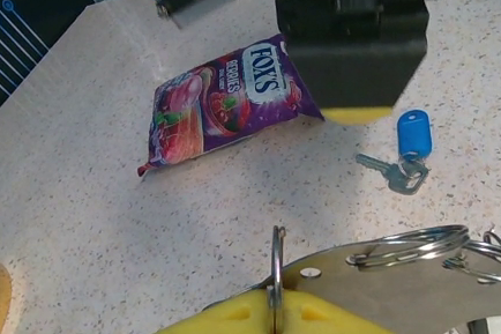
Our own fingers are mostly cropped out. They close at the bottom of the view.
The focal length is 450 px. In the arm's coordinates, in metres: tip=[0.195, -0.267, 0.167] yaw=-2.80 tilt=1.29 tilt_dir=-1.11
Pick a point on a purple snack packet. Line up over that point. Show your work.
Purple snack packet: pixel (248, 90)
Going straight down, the gripper lands: below the image
Gap right in the image: about -0.074 m
Gap up in the image: about 0.262 m
Image right, in the arm's axes = (cos(yaw), sin(yaw)) = (cos(-2.80), sin(-2.80)) = (-0.942, -0.335)
Image up, in the arm's axes = (-sin(yaw), cos(yaw)) = (0.335, -0.942)
Move = gap right * image right + gap up * image up = -0.074 * (-0.942, -0.335) + 0.262 * (0.335, -0.942) = (0.157, -0.222) m
New position = tip + move = (0.195, -0.267) + (0.157, -0.222) = (0.352, -0.489) m
Distance to move = sqrt(0.157^2 + (-0.222)^2) = 0.272 m
Already lined up (within 0.02 m)? 0.272 >= 0.02, so no
